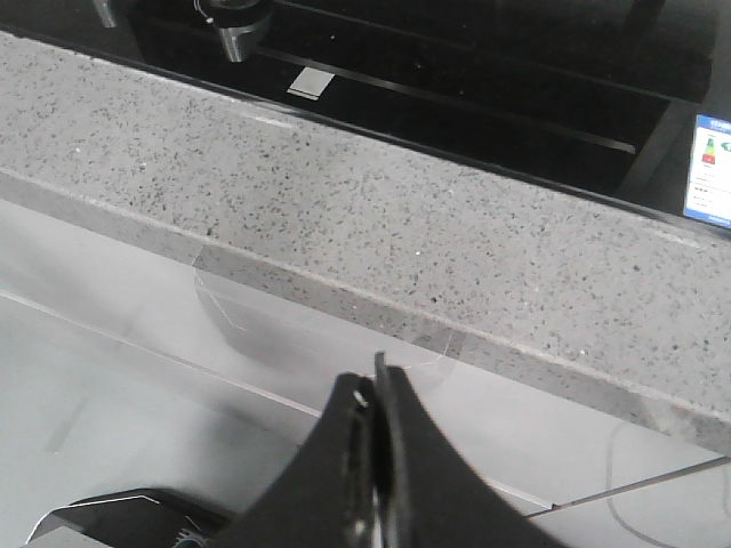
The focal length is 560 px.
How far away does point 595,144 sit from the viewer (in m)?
0.289

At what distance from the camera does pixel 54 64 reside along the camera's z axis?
12.90 inches

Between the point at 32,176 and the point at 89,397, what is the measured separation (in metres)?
0.752

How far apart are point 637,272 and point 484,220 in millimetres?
73

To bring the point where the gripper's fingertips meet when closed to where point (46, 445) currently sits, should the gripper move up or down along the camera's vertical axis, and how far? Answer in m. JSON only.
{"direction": "down", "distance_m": 0.267}

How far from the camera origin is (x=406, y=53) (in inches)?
12.65

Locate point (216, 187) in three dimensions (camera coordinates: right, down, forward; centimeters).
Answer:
(-7.4, -3.7, 28.6)

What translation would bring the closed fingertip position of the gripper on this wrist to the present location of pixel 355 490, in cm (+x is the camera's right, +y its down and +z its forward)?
(-0.4, -0.1, -4.1)

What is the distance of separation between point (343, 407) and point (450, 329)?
0.164m

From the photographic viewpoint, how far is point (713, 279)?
0.258m

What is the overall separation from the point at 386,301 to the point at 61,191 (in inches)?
6.90

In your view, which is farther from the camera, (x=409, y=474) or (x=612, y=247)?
(x=612, y=247)

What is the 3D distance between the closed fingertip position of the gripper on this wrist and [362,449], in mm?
31

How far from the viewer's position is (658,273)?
26.0cm

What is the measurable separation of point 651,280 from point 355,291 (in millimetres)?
135

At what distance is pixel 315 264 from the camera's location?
266 mm

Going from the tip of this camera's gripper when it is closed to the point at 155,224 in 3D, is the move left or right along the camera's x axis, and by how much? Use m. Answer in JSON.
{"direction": "left", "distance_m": 0.104}

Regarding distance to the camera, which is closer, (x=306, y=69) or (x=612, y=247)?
(x=612, y=247)

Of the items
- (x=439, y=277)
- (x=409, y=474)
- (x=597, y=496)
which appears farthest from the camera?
(x=597, y=496)

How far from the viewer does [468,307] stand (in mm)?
254

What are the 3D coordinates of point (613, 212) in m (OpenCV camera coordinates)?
(0.122, -0.023, 0.275)

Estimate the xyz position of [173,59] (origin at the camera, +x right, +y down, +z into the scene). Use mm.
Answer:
(-108, -115, 323)

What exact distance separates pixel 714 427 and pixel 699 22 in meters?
0.232

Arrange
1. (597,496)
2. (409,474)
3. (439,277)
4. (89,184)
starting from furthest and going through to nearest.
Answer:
(597,496) → (89,184) → (439,277) → (409,474)

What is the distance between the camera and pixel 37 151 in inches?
11.77

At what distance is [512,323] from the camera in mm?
250

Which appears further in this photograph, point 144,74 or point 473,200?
point 144,74
